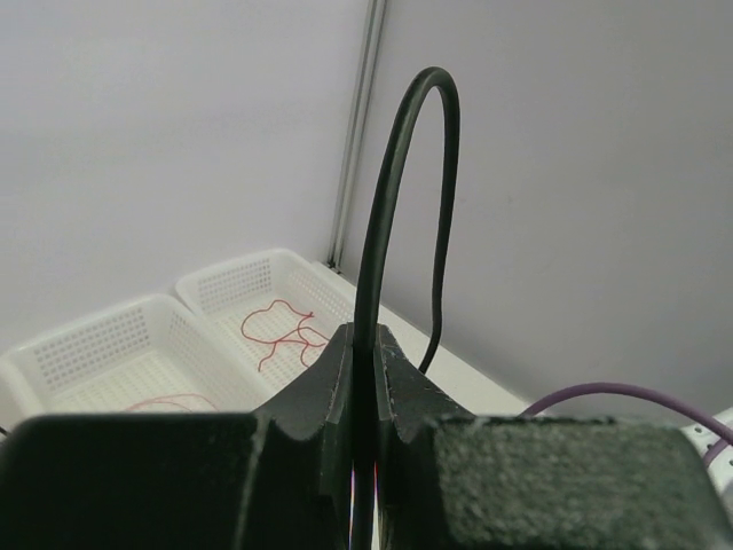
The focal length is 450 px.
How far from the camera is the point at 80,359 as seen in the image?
719mm

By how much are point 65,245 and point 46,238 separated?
0.03 meters

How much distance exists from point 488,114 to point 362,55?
0.29 m

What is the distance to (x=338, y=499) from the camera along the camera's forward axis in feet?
0.23

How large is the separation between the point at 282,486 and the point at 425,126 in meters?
0.91

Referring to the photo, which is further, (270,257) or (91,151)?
(270,257)

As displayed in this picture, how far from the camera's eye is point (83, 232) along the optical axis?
644 mm

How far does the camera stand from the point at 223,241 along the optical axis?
865mm

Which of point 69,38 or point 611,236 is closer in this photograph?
point 69,38

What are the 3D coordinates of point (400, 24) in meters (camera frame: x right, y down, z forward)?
(0.058, -0.483, 0.838)

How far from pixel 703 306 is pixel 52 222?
95.5 cm

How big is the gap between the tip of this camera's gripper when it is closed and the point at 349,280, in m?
1.02

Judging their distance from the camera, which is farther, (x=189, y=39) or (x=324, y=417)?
(x=189, y=39)

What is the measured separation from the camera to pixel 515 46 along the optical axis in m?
0.72

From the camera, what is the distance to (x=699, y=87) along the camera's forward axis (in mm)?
592

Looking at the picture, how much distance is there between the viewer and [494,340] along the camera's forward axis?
962mm

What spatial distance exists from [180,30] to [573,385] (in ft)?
2.94

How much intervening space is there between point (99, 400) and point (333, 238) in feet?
2.06

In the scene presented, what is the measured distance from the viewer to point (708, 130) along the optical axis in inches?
23.66

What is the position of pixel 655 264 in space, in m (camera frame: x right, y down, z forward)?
(0.453, -0.028, 0.704)

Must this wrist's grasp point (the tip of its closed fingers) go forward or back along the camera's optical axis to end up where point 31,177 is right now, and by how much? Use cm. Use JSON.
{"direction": "forward", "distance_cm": 40.8}

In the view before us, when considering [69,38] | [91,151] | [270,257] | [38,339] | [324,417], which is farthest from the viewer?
[270,257]

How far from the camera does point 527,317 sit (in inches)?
35.01

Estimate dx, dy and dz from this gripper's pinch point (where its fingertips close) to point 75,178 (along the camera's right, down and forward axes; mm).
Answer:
(-394, -156, 448)

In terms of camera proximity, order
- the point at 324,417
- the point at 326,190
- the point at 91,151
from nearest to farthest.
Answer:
the point at 324,417 < the point at 91,151 < the point at 326,190

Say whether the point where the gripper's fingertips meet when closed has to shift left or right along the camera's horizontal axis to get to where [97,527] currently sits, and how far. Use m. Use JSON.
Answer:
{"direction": "left", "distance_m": 0.016}

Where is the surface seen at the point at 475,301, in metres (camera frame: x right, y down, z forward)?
(0.227, 0.042, 0.956)
